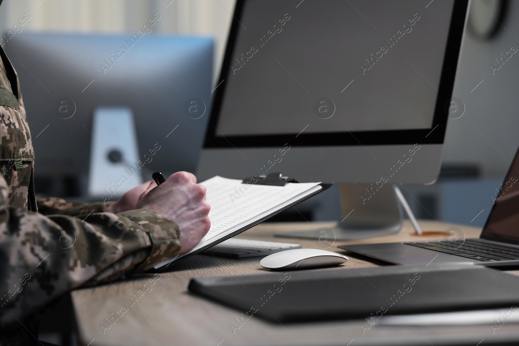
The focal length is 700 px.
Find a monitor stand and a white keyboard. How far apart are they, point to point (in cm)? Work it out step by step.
Monitor stand: at (364, 215), depth ≈ 134.9 cm
White keyboard: at (247, 248), depth ≈ 106.4 cm
Difference across the image ≈ 22.3 cm
Depth difference = 134.9 - 106.4 = 28.5 cm
Total distance = √(difference across the image² + depth difference²) = √(22.3² + 28.5²) = 36.2 cm
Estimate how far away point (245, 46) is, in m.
1.427
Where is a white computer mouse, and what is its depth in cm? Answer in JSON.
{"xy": [302, 259], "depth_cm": 89.8}
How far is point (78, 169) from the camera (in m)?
1.573
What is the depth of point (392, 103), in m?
1.205
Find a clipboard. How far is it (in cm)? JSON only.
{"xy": [267, 181], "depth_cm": 111.9}
